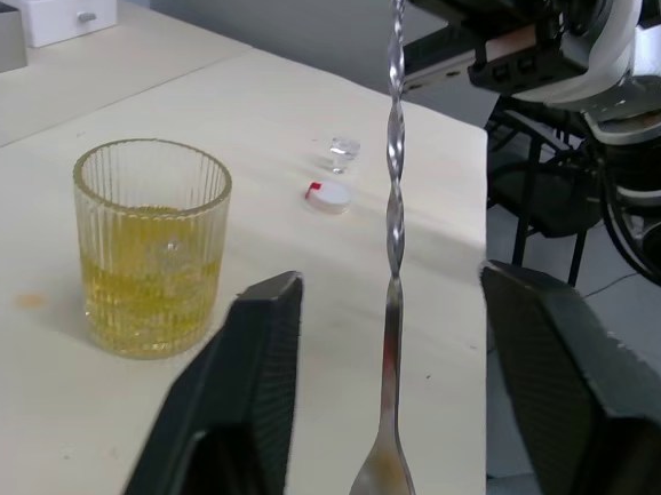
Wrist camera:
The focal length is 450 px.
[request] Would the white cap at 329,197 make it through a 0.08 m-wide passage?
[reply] yes
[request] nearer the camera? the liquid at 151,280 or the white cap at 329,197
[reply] the liquid
